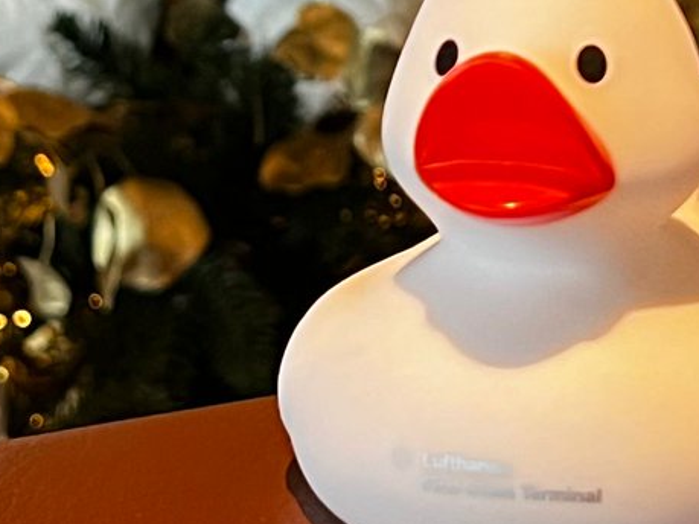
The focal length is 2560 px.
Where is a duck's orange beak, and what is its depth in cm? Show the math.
Position in the image: (507, 143)
Edge pixels: (428, 102), (608, 192)
Size in pixels = √((608 - 428)² + (192 - 102)²) = 201 px
Physical size ≈ 2.6 cm
Depth = focal length · physical size / size in pixels = 2560 · 2.6 / 201 = 33.1 cm
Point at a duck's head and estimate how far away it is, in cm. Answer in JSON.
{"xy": [548, 79], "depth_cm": 32.7}
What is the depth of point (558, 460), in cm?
32.7
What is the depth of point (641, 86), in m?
0.333
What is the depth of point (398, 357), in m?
0.343
